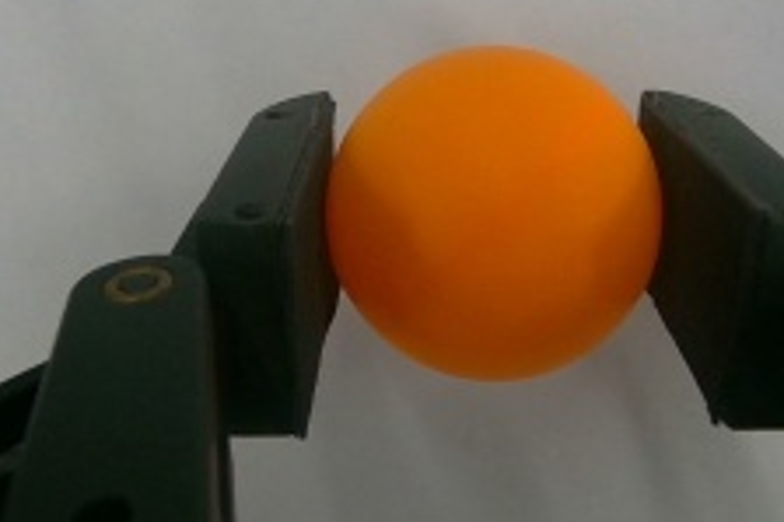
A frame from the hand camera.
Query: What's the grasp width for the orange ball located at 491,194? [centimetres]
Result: Close to 4.0 centimeters.
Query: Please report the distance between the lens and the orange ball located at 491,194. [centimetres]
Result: Maybe 8.7 centimeters.
